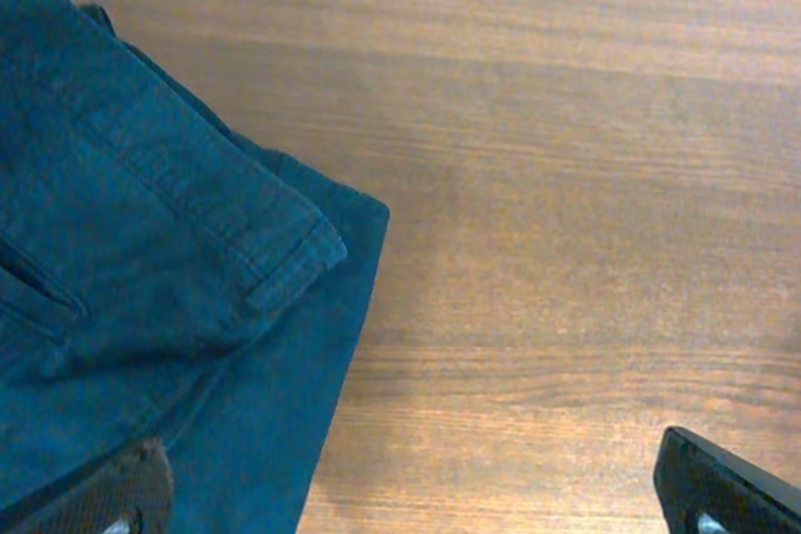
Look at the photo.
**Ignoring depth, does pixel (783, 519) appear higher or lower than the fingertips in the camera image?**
lower

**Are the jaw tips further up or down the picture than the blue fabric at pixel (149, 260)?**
down

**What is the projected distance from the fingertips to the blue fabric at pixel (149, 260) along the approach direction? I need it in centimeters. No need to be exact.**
12 cm

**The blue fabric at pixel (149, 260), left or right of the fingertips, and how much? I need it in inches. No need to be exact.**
left 4 in

